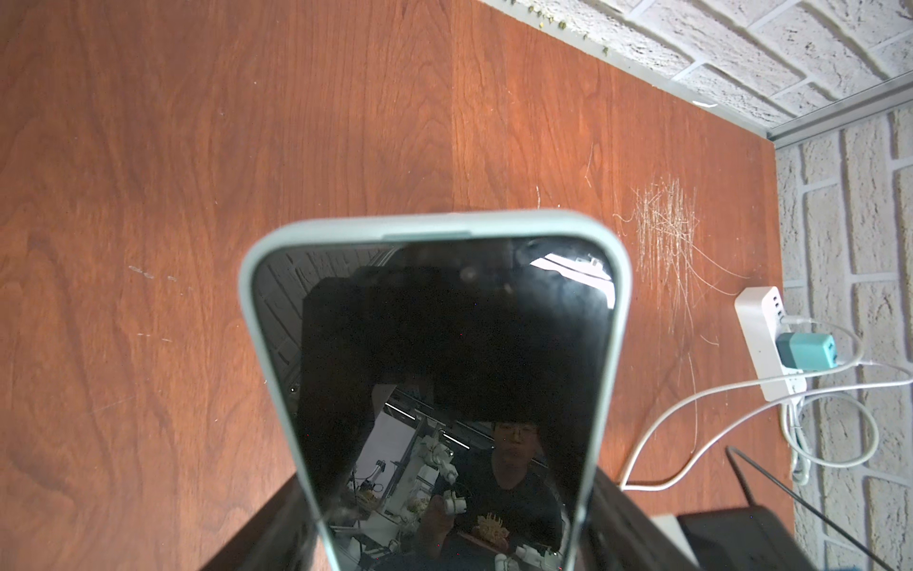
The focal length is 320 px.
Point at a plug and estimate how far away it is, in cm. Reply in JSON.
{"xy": [806, 351], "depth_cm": 41.0}
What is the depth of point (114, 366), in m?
0.185
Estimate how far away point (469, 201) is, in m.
0.287
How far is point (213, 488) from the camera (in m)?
0.200
